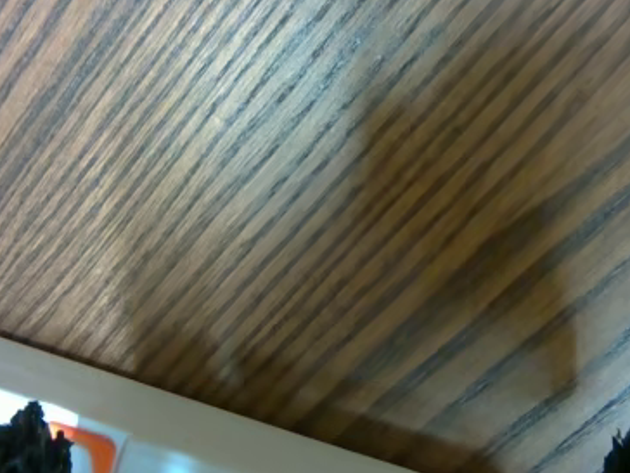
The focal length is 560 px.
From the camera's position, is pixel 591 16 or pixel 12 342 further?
pixel 12 342

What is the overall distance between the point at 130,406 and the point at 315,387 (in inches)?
1.49

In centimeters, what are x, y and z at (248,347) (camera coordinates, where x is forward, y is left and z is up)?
(12.0, 1.4, -2.3)

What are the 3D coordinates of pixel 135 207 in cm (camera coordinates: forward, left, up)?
(11.9, 3.7, 0.6)

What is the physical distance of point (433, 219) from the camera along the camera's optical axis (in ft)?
0.349

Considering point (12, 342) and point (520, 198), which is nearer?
point (520, 198)

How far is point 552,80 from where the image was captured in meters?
0.097

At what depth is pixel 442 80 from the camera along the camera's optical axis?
0.101 meters

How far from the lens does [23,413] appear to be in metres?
0.110

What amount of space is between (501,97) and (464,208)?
0.069ft

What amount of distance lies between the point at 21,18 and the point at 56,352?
71 mm

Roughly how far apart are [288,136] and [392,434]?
0.213 feet

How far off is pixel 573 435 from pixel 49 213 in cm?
11.9

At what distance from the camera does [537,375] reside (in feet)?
0.355

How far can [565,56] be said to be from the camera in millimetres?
96

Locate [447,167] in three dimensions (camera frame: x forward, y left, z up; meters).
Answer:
(0.104, -0.025, 0.013)

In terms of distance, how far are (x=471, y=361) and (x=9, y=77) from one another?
0.361 ft

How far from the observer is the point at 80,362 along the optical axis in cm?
13.0

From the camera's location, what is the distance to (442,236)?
0.350ft

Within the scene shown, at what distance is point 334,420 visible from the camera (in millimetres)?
119

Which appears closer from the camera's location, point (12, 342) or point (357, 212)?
point (357, 212)
